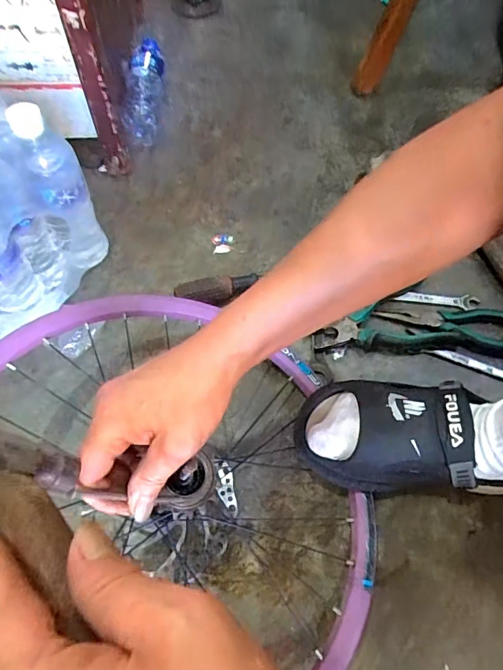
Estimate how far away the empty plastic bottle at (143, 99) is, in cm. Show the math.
Edges: (148, 38), (141, 147)
Physical size ~ 18.1 cm
Size in pixels = sqrt((148 - 141)**2 + (147 - 38)**2) = 109 px
Focal length ~ 440 px
Distance from the camera = focal length * physical size / size in pixels = 440 * 18.1 / 109 = 73.1 cm
